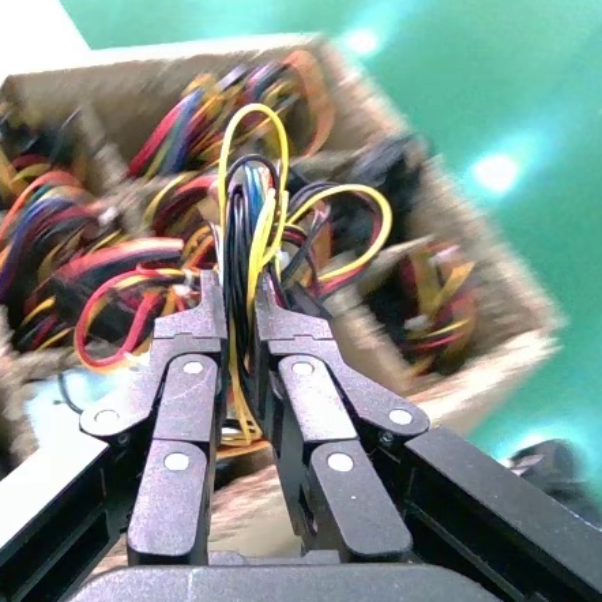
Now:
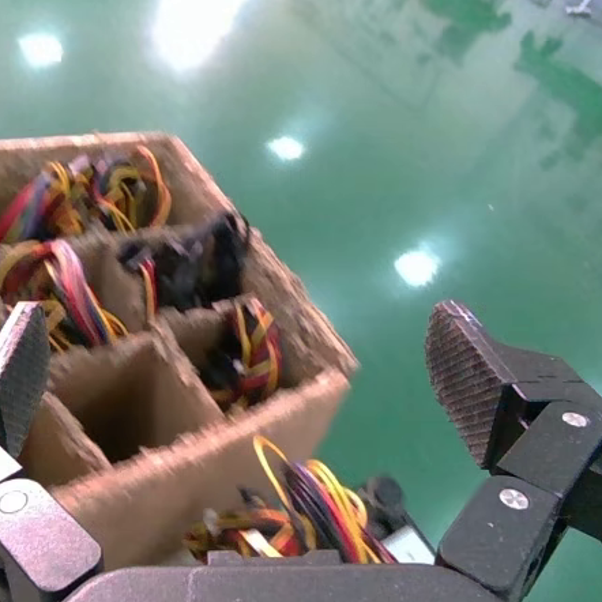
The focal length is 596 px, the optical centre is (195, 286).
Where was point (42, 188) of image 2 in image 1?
[190, 109]
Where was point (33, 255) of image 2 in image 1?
[182, 190]
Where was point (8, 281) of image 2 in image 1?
[158, 221]
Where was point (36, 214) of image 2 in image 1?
[182, 140]
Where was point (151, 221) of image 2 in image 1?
[308, 147]
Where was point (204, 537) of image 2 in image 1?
hidden
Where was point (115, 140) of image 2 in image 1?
[262, 47]
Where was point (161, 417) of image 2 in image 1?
hidden
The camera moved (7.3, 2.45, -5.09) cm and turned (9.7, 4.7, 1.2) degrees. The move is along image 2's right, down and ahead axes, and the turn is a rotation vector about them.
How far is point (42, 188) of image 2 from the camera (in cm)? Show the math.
In image 1: (190, 109)
Lens distortion: small
Corrected for the turn = (190, 109) rotated by (-9.7, -4.7, -1.2) degrees = (139, 215)
Parallax in x = 139 - 42 = 97 px
Pixels from centre = 139 - 195 = -56 px
Depth = (focal length * move right - pixels from centre * move ahead) / parallax = (596 * 7.3 - (-56) * (-5.09)) / 97 = (4350.8 - 285.04) / 97 = 4065.76 / 97 = 41.9 cm
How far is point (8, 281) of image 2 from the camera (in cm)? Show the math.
In image 1: (158, 221)
Lens distortion: small
Corrected for the turn = (158, 221) rotated by (-9.7, -4.7, -1.2) degrees = (108, 323)
Parallax in x = 108 - 8 = 100 px
Pixels from centre = 108 - 195 = -87 px
Depth = (focal length * move right - pixels from centre * move ahead) / parallax = (596 * 7.3 - (-87) * (-5.09)) / 100 = (4350.8 - 442.83) / 100 = 3907.97 / 100 = 39.1 cm
